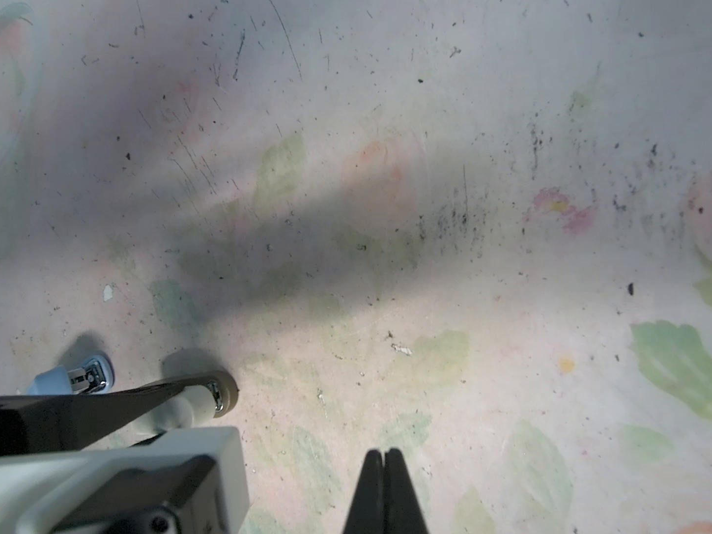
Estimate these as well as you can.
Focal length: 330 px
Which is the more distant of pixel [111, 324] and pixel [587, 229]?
pixel [111, 324]
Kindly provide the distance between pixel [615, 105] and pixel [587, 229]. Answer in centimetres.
5.3 cm
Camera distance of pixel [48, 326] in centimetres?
29.2 cm
